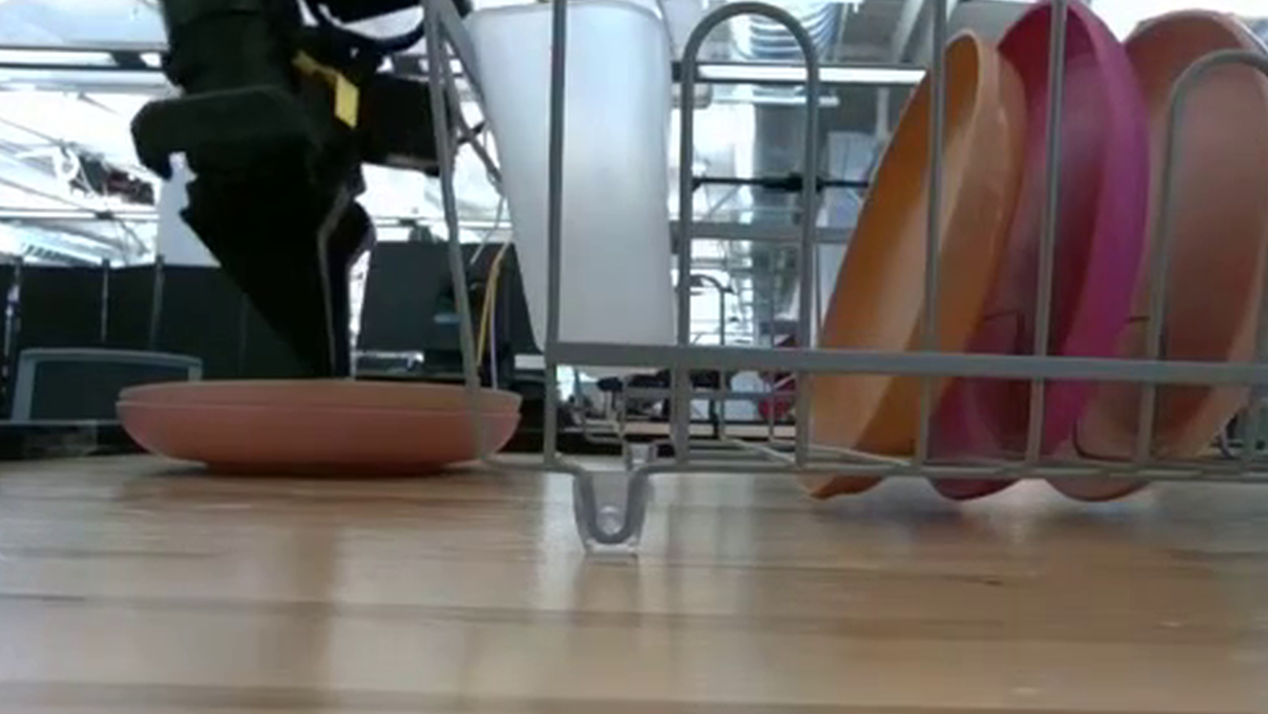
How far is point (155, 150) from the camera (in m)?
0.292
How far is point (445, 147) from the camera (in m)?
0.392
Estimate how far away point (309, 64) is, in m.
0.374
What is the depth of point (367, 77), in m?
0.381
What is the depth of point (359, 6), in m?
0.391
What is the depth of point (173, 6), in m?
0.366
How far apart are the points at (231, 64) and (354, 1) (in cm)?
6.0
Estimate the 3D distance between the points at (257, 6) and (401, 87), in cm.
6.6
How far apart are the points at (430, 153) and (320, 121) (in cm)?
9.1
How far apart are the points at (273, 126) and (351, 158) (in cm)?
11.6
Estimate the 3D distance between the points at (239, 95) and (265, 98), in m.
0.008
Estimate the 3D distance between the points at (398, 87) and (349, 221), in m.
0.120
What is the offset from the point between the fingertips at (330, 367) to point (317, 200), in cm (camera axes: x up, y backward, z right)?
7.0, 3.3, 1.1
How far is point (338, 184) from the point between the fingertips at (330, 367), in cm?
8.6
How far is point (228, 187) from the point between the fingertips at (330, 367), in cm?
8.9
